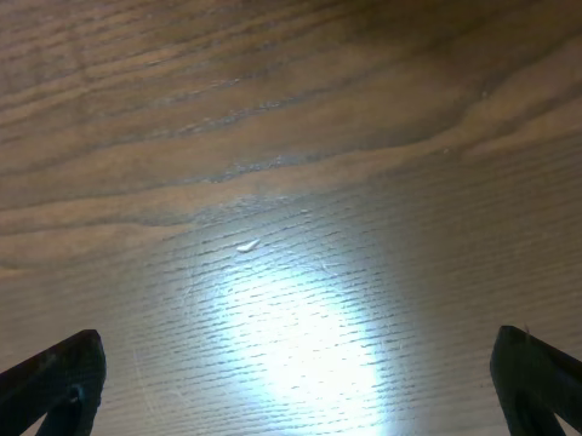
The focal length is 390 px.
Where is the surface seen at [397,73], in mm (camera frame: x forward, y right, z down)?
(187, 51, -69)

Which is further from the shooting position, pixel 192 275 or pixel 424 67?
pixel 192 275

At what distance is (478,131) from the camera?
0.631 ft

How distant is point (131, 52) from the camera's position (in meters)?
0.191

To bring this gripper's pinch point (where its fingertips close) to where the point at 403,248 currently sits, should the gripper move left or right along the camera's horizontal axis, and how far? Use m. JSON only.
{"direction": "right", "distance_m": 0.059}

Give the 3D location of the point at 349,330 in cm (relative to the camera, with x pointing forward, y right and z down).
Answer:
(22.4, 3.4, 6.4)

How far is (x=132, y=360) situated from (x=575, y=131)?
0.891 ft

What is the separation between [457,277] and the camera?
21.3 cm

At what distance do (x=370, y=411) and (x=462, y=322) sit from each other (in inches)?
3.08

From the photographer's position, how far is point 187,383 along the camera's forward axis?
0.239 m

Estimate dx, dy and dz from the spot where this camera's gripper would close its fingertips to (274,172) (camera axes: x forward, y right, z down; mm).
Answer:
(108, -9, -58)

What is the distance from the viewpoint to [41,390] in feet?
0.241

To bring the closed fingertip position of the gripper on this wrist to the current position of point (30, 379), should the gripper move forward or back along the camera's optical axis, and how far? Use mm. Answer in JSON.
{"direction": "back", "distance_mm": 24}

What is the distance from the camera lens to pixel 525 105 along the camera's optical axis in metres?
0.188

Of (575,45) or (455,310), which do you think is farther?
(455,310)

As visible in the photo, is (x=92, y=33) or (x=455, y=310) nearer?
(x=92, y=33)

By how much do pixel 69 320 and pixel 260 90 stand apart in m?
0.173

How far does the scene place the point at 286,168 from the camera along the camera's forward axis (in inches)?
7.95

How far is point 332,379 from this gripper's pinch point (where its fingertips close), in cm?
15.4

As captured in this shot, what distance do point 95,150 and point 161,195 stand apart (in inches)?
1.61

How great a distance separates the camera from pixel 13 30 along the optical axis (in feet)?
0.625

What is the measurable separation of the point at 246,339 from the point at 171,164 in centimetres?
10.8

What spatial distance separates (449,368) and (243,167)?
0.543 ft

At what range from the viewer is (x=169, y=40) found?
7.42 inches

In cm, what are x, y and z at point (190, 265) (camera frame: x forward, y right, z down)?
(21.9, -5.5, 2.7)
